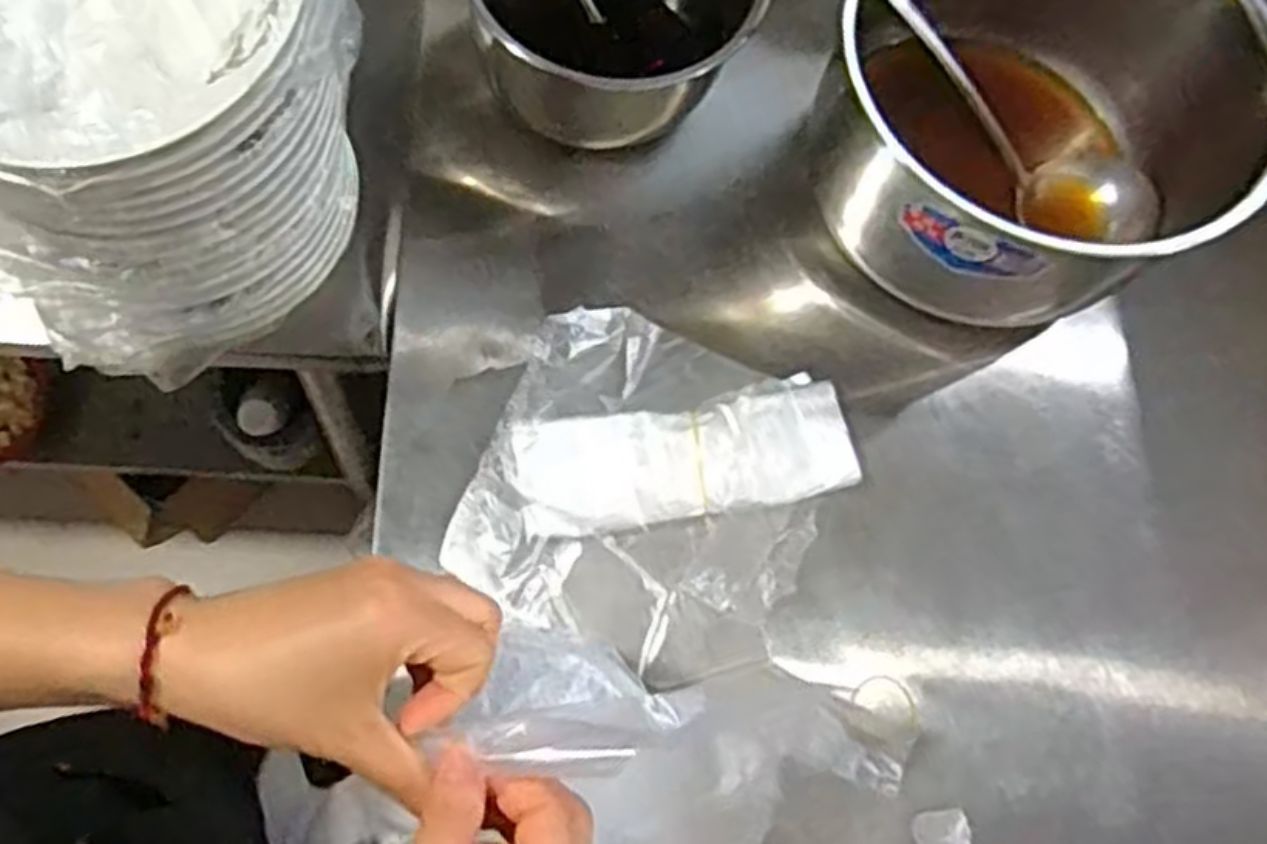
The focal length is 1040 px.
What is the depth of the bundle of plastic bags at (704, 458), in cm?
63.4
